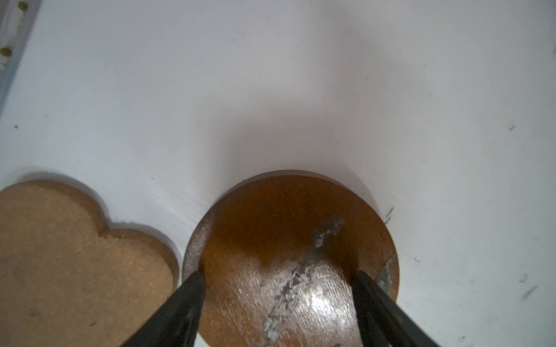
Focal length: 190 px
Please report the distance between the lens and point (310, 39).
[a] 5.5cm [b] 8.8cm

[b] 8.8cm

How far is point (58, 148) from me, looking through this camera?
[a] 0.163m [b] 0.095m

[b] 0.095m

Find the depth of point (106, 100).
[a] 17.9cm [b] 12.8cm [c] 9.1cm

[c] 9.1cm

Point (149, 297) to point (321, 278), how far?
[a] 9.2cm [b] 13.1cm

[a] 9.2cm

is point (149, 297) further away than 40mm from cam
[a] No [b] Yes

[b] Yes

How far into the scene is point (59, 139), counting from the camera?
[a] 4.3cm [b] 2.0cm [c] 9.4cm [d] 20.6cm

[c] 9.4cm

